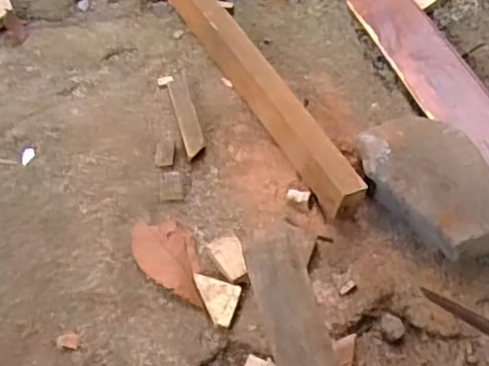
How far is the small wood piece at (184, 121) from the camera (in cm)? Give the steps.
Opposite edges: (174, 75), (197, 154)
Actual span ~ 12.1 cm
Span in pixels = sqrt((197 - 174)**2 + (154 - 75)**2) = 82 px
Focal length ~ 650 px
Depth = focal length * actual span / span in pixels = 650 * 12.1 / 82 = 95.9 cm
